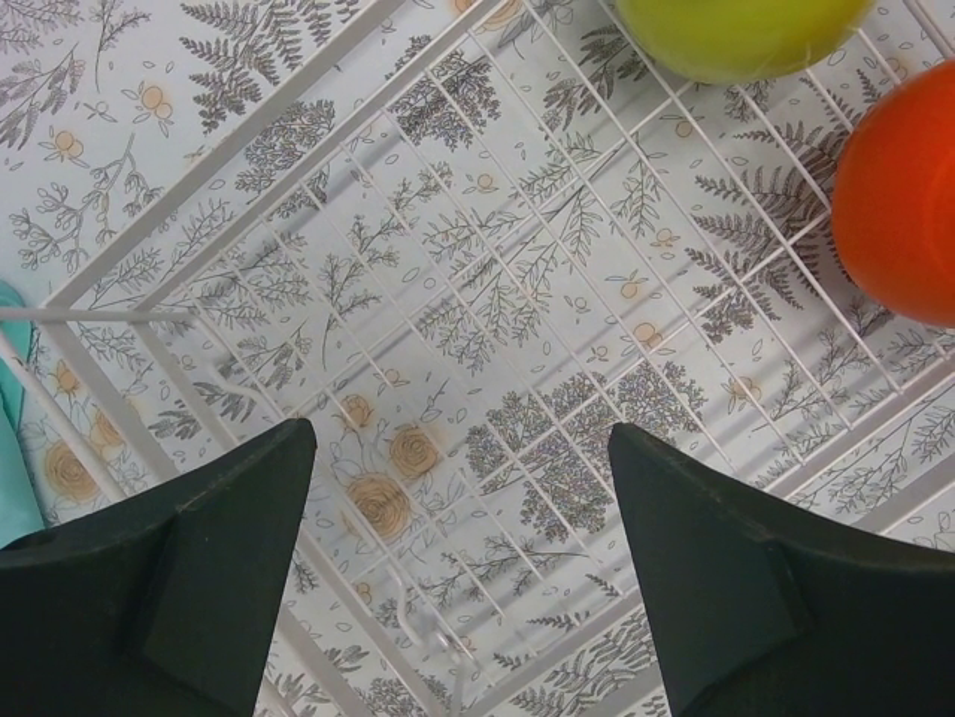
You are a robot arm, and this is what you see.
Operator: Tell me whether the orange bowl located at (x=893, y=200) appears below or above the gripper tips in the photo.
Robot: above
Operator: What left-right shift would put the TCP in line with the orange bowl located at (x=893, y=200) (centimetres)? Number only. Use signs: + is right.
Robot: +16.6
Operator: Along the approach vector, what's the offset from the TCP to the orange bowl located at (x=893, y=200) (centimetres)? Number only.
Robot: 11.0
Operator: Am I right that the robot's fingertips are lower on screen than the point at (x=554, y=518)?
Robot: no
